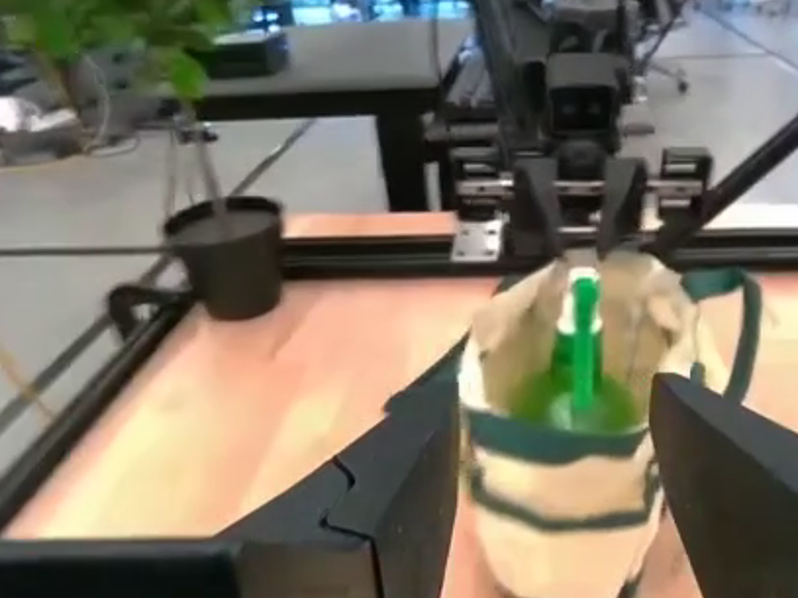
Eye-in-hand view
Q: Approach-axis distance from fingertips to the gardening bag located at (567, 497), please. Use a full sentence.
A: Depth-wise, along the approach, the gardening bag located at (567, 497) lies in front of the fingers by 6.2 in.
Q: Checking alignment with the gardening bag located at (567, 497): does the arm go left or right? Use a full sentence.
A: The side of the gripper that the gardening bag located at (567, 497) is on is the right.
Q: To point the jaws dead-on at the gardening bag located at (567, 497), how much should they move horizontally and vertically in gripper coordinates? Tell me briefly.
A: Move the gripper 1.0 in right and 5.7 in down.
